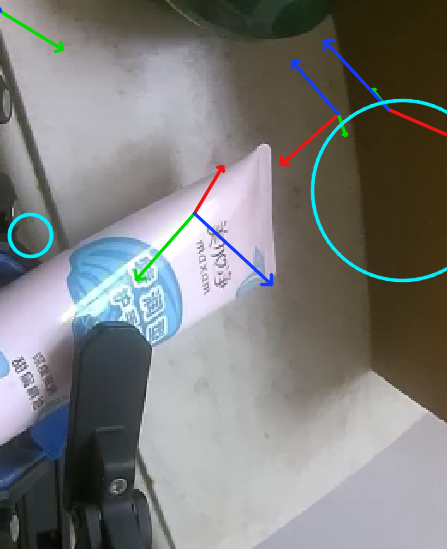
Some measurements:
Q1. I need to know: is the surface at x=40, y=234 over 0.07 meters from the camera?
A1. yep

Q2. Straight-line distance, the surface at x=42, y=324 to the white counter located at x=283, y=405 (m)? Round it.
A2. approximately 0.18 meters

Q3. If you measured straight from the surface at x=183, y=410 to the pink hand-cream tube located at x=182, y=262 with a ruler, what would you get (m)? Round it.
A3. approximately 0.11 meters

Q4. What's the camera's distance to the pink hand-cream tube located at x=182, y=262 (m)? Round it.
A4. approximately 0.13 meters

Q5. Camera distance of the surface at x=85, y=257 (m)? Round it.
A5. approximately 0.12 meters

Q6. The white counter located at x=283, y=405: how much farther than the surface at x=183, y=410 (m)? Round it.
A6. approximately 0.04 meters

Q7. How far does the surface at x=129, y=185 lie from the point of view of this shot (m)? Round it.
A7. approximately 0.17 meters

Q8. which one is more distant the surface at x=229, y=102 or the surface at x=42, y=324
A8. the surface at x=229, y=102

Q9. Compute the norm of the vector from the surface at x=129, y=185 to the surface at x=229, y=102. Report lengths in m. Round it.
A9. approximately 0.05 meters

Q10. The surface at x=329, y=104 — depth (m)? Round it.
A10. approximately 0.21 meters

